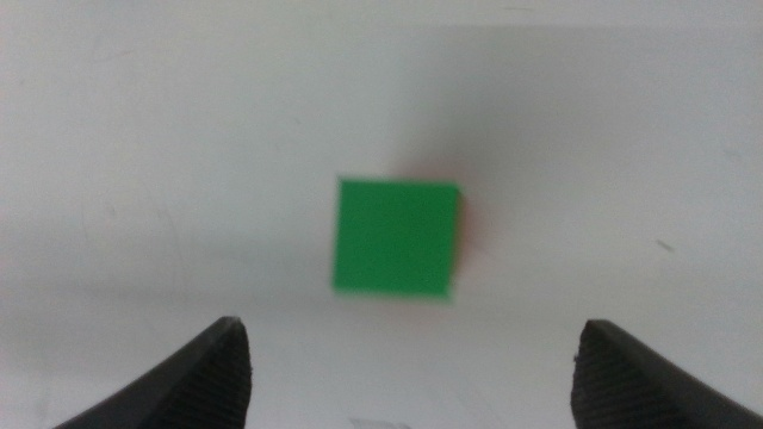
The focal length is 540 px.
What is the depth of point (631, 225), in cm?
29.5
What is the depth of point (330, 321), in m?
0.32
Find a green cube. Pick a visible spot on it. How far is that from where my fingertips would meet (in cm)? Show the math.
Where the fingertips would meet: at (406, 362), depth ≈ 11.9 cm
Green cube: at (396, 224), depth ≈ 21.4 cm
Forward = object depth - fingertip depth = 21.4 - 11.9 = 9.5 cm
Right of the fingertips ≈ 0.2 cm
Down from the fingertips ≈ -2.9 cm
Straight-line distance = sqrt(forward^2 + right^2 + down^2) = sqrt(9.5^2 + 0.2^2 + (-2.9)^2) = 9.9 cm
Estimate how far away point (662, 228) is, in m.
0.29
